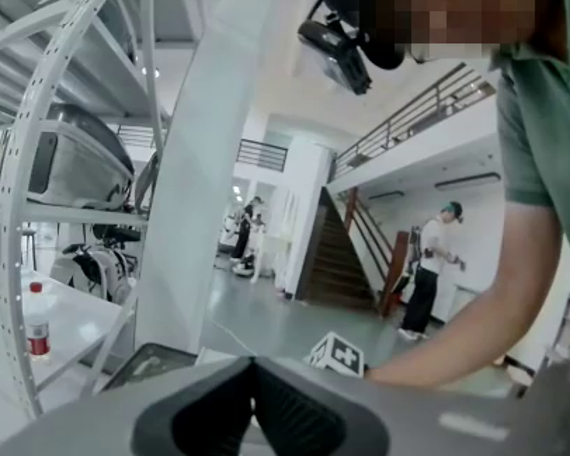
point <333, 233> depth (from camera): 4.28 meters
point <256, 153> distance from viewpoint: 5.89 meters
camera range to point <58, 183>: 0.31 meters
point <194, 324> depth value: 0.65 meters
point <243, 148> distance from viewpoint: 5.85 meters
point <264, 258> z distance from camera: 3.51 meters
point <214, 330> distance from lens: 1.38 meters
